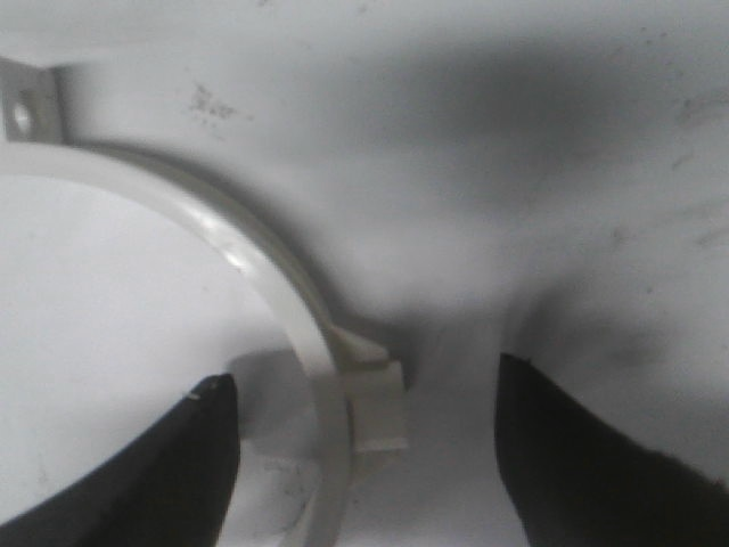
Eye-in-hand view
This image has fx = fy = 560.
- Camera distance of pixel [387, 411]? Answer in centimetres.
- Approx. 12.0 centimetres
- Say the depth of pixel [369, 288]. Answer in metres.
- Approx. 0.130 metres
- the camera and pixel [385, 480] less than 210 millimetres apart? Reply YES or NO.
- YES
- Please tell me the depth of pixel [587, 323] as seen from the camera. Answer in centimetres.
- Approx. 13.3 centimetres
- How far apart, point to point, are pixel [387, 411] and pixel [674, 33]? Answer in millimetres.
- Approx. 104 millimetres
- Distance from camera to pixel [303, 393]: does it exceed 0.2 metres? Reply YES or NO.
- NO
